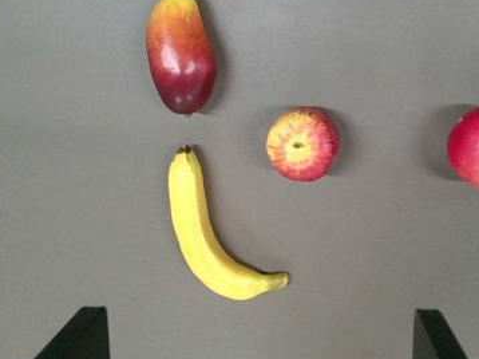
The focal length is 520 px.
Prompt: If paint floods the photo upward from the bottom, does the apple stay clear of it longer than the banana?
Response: yes

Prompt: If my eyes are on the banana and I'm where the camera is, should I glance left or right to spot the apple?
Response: right

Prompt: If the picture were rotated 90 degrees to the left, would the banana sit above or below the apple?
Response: below

